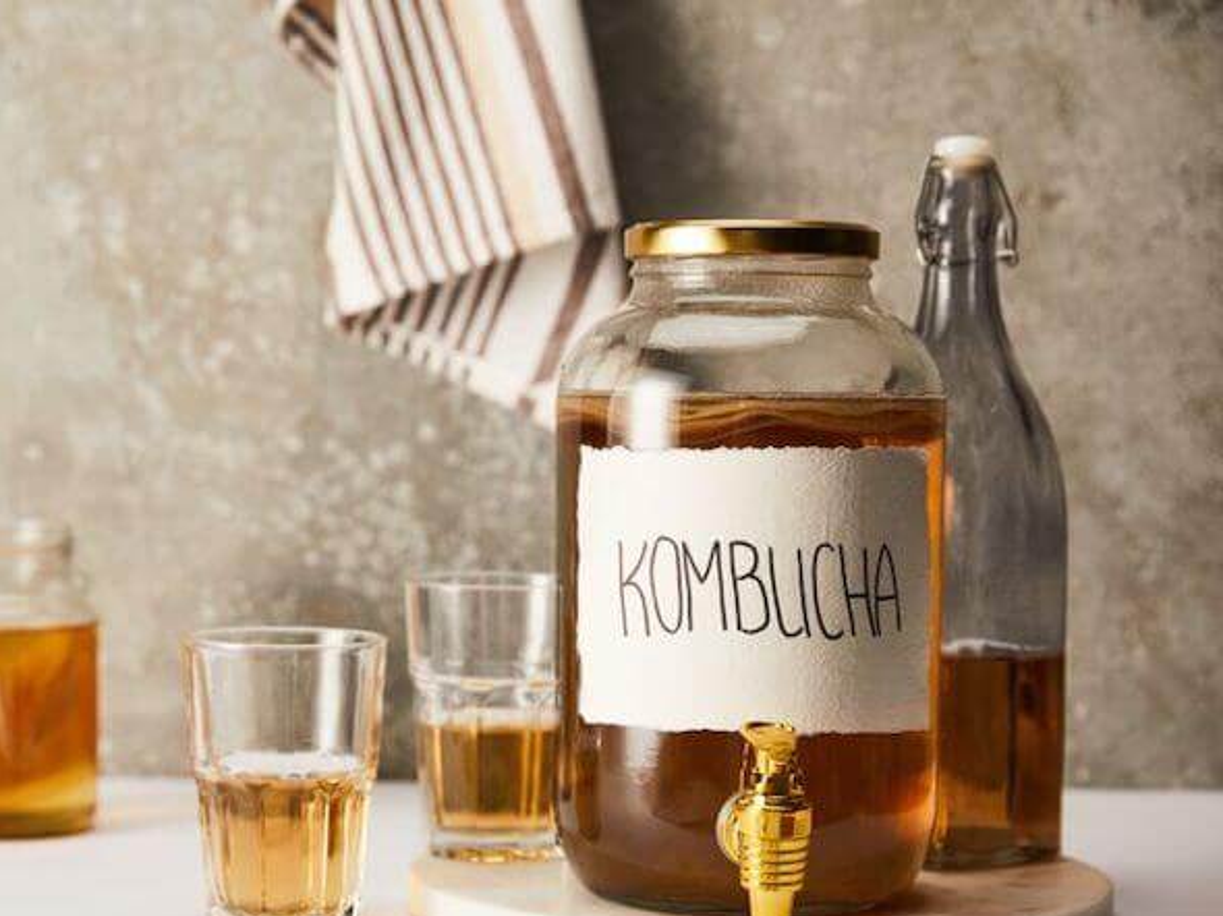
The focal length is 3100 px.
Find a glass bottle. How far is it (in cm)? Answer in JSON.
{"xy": [991, 535], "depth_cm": 143.6}
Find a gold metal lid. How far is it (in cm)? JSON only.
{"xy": [751, 239], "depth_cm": 124.0}
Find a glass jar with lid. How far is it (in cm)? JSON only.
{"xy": [751, 577], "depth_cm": 124.3}
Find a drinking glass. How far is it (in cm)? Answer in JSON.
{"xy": [285, 771], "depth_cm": 129.0}
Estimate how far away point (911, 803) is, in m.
1.26
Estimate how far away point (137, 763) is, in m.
1.73
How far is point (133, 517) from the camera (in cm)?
171.2
